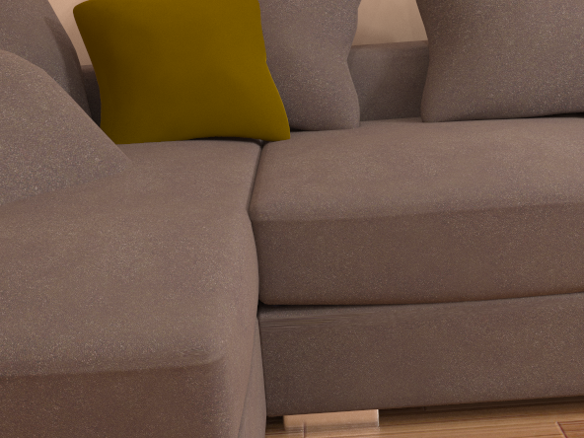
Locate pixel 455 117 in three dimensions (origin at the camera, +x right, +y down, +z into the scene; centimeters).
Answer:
(48, -30, 256)

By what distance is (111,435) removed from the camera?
129cm

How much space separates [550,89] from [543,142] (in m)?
0.43

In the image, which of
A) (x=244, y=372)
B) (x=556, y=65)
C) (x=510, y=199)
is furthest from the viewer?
(x=556, y=65)

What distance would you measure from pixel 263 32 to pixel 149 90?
0.40 m

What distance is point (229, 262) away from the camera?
1565mm

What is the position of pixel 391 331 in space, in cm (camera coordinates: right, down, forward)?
(22, 25, 194)

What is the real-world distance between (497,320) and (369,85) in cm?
108

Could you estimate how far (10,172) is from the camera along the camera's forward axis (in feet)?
6.28

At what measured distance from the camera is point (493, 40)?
8.22 ft

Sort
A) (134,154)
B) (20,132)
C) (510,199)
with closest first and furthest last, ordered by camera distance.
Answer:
(510,199) < (20,132) < (134,154)

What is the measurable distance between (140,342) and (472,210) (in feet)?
2.81

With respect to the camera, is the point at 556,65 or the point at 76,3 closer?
the point at 556,65

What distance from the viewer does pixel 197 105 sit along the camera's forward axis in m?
2.49

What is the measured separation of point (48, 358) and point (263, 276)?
27.8 inches

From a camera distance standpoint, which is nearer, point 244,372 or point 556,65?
point 244,372

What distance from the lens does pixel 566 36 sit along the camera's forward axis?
2459mm

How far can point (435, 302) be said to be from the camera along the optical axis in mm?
1930

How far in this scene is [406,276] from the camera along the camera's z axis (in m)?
1.90

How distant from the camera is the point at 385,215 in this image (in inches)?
73.2

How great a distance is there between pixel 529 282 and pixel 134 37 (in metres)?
1.33

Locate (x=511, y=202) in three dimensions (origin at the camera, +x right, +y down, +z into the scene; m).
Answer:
(0.47, -0.03, 1.85)

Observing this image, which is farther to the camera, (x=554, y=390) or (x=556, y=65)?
(x=556, y=65)
